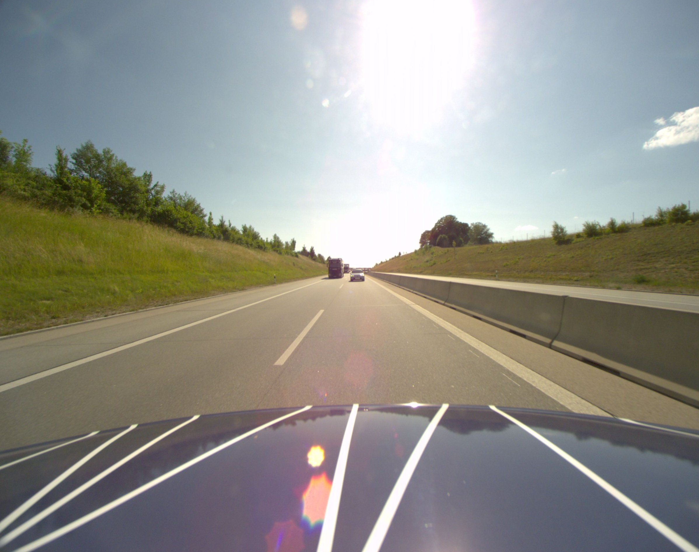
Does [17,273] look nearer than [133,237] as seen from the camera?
Yes

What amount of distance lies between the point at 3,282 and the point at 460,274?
49.9m

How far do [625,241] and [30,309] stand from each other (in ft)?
136

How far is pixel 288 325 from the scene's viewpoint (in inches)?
319

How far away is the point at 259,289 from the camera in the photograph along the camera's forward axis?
24.6m

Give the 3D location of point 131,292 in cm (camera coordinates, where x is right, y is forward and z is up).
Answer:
(-1106, 1377, -85)

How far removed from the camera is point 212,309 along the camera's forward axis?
40.6 ft

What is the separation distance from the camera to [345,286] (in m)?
25.3

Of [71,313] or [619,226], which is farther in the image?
[619,226]

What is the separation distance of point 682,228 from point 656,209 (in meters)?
5.07

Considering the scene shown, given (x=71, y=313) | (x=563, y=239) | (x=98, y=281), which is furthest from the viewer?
(x=563, y=239)

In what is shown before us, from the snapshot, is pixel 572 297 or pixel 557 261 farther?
pixel 557 261

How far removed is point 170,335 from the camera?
297 inches

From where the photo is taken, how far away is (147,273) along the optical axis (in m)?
17.1

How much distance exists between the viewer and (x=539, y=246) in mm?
39706

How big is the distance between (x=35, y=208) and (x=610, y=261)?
43003 mm

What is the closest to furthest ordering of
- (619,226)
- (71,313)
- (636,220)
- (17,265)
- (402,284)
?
(71,313)
(17,265)
(402,284)
(619,226)
(636,220)

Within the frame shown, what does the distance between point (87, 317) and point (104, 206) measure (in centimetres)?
1935

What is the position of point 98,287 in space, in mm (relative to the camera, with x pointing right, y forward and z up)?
(-11751, 12729, -551)

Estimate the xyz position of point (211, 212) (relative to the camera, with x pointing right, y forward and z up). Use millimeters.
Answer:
(-24168, 46912, 11179)

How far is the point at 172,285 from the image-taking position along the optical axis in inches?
680

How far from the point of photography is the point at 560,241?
119 ft

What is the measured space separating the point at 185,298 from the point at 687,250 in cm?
3414
